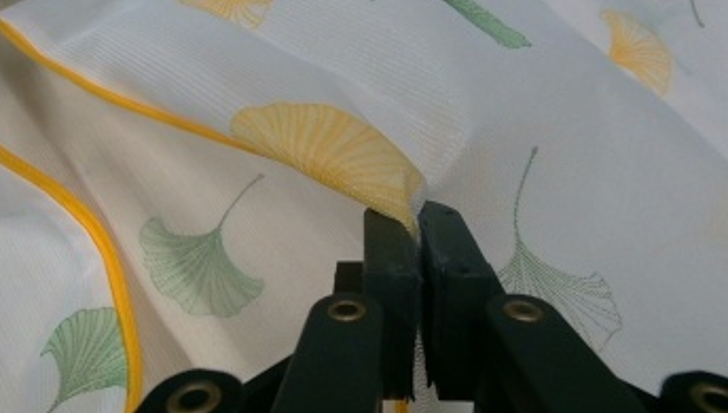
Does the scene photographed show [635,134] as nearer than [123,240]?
No

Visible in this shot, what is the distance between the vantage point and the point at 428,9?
0.769ft

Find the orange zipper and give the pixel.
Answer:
(47, 183)

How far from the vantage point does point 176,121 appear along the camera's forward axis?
18.8 cm

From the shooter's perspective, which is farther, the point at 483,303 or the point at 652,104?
the point at 652,104

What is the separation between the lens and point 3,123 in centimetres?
18.9

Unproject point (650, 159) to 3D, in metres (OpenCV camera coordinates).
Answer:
(0.132, -0.021, 0.209)

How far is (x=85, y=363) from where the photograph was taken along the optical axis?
6.20 inches

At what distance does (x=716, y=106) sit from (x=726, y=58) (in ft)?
0.113

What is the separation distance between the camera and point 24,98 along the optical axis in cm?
19.5

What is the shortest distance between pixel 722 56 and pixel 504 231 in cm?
16.2

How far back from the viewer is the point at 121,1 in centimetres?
20.9

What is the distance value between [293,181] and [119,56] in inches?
3.50

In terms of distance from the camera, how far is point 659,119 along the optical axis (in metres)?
0.218

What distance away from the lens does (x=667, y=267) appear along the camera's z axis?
19.0 centimetres

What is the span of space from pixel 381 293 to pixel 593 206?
151 millimetres

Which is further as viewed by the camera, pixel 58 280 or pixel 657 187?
pixel 657 187

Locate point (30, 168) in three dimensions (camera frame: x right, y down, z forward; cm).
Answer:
(-13.2, -1.5, 18.2)
